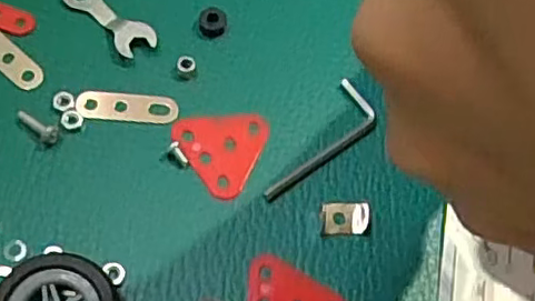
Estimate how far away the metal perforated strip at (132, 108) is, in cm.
22.8
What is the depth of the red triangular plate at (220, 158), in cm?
22.5
